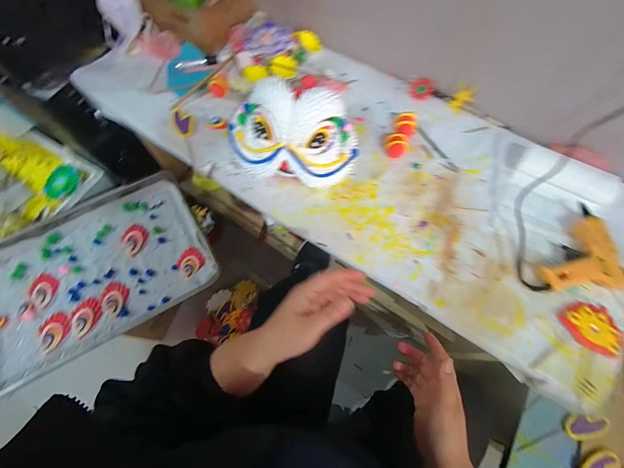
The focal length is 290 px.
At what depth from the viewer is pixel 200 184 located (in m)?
0.947

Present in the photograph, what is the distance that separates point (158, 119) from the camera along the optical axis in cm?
65.0

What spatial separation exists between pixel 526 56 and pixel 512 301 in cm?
41.5

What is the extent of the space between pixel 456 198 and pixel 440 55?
1.023 feet

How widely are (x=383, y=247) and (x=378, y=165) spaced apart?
0.175 metres

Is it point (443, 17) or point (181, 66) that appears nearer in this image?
point (443, 17)

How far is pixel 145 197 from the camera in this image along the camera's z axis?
33.44 inches

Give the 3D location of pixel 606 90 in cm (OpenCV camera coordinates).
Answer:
(42.7, -20.8, 41.8)

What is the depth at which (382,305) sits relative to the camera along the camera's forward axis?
0.797m

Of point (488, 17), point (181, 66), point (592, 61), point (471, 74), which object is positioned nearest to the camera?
point (592, 61)

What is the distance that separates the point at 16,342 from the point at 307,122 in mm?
861

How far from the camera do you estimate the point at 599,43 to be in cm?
40.5

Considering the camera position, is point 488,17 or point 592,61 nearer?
point 592,61

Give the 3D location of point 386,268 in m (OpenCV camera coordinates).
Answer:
(0.125, 0.057, 0.484)

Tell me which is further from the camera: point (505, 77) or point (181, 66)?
point (181, 66)

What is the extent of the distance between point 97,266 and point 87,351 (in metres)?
0.220

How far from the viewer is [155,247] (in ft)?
2.596

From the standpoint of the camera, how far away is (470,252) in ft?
1.645

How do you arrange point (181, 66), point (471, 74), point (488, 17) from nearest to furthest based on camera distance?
point (488, 17) → point (471, 74) → point (181, 66)

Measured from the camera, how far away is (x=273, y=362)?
32.0 cm

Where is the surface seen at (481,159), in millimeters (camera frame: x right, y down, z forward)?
(348, -153, 590)

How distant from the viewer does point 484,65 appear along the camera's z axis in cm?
55.7

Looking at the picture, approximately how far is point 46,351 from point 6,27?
26.72 inches
